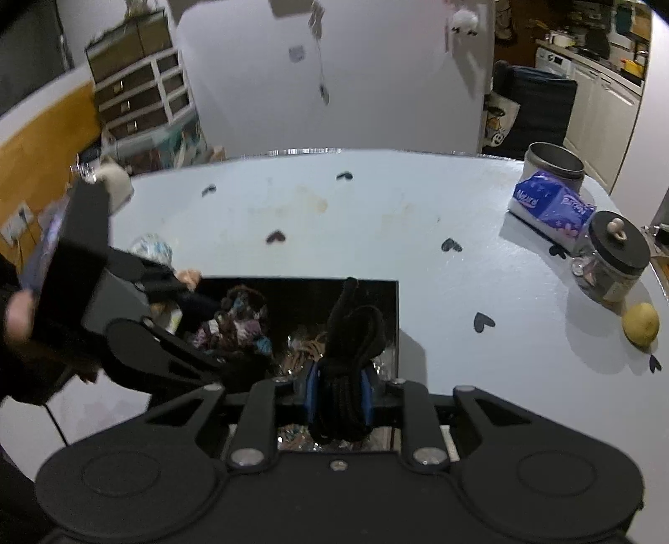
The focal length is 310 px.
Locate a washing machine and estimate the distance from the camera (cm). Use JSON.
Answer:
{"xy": [554, 63], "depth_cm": 154.6}

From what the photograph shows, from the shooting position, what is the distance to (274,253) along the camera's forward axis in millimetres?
399

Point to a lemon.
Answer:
(641, 324)

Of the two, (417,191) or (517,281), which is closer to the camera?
(517,281)

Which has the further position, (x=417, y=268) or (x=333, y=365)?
(x=417, y=268)

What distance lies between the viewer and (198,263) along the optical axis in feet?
1.328

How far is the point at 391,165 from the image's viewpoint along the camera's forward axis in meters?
0.507

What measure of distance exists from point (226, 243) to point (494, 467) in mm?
436

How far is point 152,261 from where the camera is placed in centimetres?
24.4

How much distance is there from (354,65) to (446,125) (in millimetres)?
407

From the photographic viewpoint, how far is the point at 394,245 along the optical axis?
0.385 m

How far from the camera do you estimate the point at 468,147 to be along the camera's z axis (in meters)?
1.061

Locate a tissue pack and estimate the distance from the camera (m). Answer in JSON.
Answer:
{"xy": [552, 205], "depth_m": 0.337}

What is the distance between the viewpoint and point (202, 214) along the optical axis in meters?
0.481

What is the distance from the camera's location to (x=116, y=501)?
3.4cm

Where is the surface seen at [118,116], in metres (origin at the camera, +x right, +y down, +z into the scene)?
(-0.862, -0.676, 0.830)

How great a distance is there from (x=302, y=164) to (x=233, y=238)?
0.209 m

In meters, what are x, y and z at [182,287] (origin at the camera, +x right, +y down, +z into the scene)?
(-0.140, -0.003, 0.250)

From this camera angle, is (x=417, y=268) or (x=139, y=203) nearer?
(x=417, y=268)

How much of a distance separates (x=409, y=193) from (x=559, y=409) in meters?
0.358

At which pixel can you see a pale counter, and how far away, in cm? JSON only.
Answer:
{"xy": [376, 218], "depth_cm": 42.0}

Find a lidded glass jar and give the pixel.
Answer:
[615,260]
